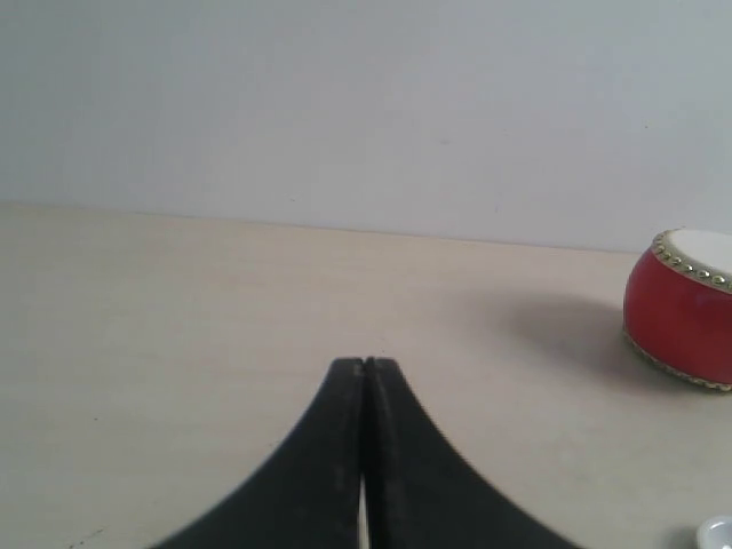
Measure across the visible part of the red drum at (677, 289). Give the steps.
Real size ≈ 13.1 cm
Edge pixels: (677, 230), (677, 375)
Size in the image = 375 − 230 = 145 px
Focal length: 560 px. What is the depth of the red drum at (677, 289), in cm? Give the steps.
Depth = focal length × real size / size in the image = 560 × 13.1 / 145 = 50.6 cm
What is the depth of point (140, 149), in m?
0.662
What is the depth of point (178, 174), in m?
0.677
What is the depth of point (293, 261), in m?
0.620
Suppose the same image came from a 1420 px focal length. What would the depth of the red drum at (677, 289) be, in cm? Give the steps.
Depth = focal length × real size / size in the image = 1420 × 13.1 / 145 = 128.3 cm
